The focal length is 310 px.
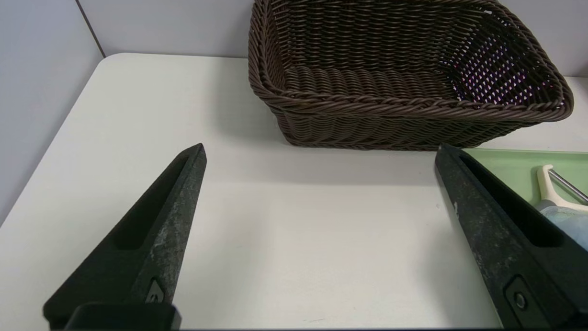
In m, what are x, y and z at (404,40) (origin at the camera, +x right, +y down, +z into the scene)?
(0.143, -0.162, 0.395)

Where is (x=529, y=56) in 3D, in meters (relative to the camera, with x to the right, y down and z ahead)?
(0.241, -0.112, 0.312)

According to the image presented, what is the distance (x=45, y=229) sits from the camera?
10.84 inches

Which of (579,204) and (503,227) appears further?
(579,204)

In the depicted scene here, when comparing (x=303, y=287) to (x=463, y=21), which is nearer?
(x=303, y=287)

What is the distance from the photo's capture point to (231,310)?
0.247 m

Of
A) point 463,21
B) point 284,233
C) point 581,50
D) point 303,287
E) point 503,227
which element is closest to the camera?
point 503,227

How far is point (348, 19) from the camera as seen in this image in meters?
0.372

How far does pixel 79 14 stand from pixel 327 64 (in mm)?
319

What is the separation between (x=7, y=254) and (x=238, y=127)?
237 mm

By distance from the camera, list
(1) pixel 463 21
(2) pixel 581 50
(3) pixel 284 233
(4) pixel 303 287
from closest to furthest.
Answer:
(4) pixel 303 287, (3) pixel 284 233, (1) pixel 463 21, (2) pixel 581 50

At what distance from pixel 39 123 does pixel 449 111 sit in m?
0.401

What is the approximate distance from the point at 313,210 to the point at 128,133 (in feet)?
0.738

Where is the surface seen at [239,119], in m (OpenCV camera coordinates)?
(-0.065, -0.056, 0.369)

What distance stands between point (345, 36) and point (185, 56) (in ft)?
0.734

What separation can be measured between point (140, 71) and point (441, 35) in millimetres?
397

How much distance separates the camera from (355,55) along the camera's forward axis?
405mm

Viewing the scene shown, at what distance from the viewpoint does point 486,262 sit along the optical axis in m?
0.088

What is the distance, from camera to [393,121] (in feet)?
0.936

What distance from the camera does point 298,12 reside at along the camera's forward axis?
365mm

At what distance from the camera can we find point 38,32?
0.313m

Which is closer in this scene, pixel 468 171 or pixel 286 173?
pixel 468 171

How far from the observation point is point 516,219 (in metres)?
0.084
